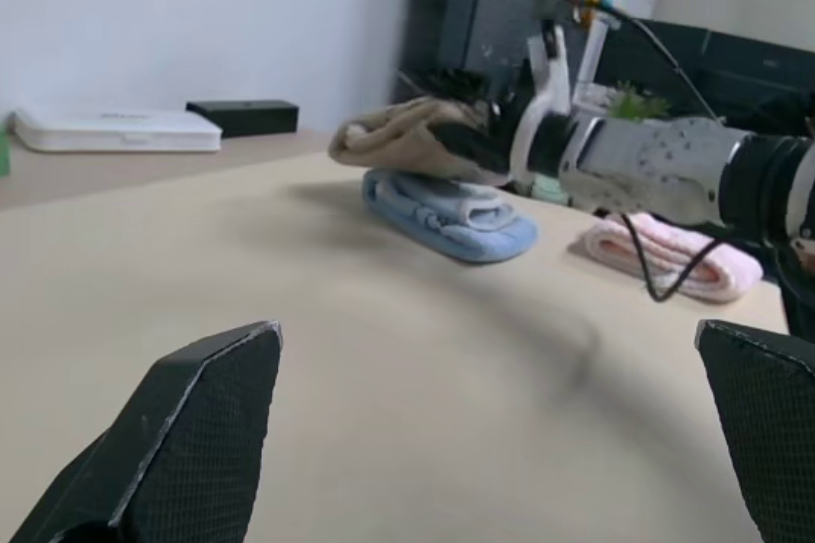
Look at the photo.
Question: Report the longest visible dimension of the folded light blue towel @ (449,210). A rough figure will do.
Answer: about 18 cm

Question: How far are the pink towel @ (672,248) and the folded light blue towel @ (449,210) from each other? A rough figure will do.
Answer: about 24 cm

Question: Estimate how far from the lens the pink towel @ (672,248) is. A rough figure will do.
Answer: about 61 cm

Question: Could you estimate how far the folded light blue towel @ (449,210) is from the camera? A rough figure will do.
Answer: about 57 cm

